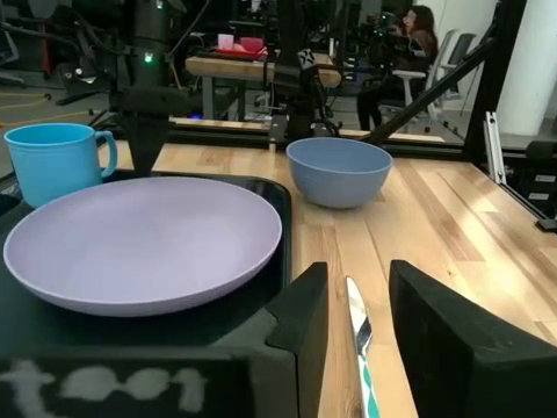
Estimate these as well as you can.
With respect to the tray @ column 7, row 324, the fingertips show up on the right side of the frame.
In image terms, the vertical direction the tray @ column 7, row 324 must move to reach the light blue cup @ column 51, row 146 is up.
In the image, the sideways direction toward the light blue cup for the gripper is left.
